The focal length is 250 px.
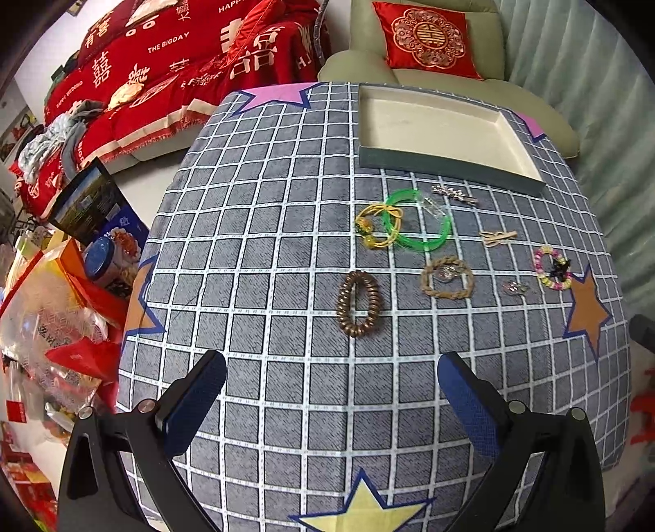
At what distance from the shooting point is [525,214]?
0.869 feet

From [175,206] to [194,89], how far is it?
816mm

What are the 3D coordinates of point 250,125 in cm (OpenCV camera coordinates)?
(-13.4, -25.7, 35.0)

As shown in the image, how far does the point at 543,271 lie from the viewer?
0.759 ft

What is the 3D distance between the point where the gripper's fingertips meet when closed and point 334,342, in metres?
0.09

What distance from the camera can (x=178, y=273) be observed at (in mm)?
247

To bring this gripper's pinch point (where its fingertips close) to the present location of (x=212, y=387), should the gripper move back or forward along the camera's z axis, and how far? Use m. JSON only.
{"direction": "back", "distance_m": 0.042}

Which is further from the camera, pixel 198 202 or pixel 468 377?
pixel 198 202

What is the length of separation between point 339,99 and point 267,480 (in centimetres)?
54.9

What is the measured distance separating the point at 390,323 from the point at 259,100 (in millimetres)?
472

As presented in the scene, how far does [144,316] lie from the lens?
0.23 metres

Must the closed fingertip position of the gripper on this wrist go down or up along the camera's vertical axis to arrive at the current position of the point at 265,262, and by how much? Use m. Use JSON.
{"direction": "up", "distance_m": 0.052}

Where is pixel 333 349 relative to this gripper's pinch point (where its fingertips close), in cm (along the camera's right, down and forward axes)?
(0.3, 2.5, 8.4)

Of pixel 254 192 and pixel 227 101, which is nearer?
pixel 254 192

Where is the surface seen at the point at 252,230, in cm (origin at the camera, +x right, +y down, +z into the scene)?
(-8.6, -5.4, 26.5)

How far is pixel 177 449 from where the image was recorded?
0.188 feet

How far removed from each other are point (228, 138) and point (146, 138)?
0.93 meters

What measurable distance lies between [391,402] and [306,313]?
0.362 feet

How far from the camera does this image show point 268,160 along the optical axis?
0.31 meters

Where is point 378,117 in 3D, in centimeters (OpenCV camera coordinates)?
(7.7, -26.1, 33.9)

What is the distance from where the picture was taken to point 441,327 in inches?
8.51

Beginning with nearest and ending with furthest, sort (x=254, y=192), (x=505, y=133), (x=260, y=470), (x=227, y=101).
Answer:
(x=260, y=470)
(x=254, y=192)
(x=505, y=133)
(x=227, y=101)

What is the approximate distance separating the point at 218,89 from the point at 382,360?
1017 millimetres

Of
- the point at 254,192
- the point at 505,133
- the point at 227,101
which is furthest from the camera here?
the point at 227,101

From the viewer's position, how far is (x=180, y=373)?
0.21m

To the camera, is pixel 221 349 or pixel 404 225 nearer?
pixel 221 349

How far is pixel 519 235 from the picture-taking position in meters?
0.25
